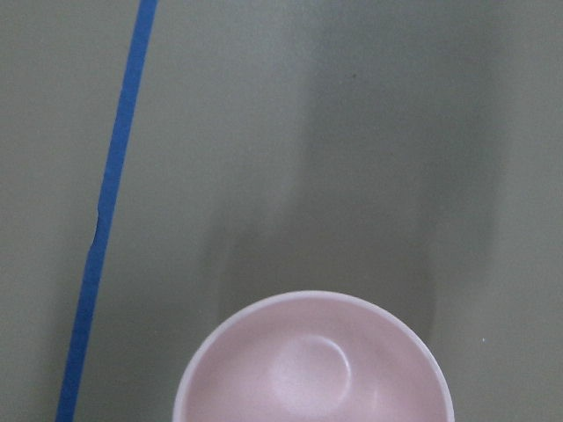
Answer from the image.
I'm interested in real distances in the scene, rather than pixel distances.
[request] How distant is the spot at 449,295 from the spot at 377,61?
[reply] Roughly 14.3 centimeters
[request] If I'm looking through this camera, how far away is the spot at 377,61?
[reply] Roughly 23.7 centimeters
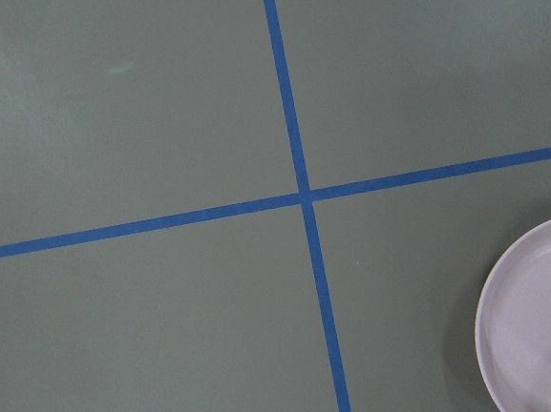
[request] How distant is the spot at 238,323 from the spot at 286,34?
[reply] Roughly 26.0 centimeters
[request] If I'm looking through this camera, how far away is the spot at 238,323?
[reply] Roughly 38.1 centimeters
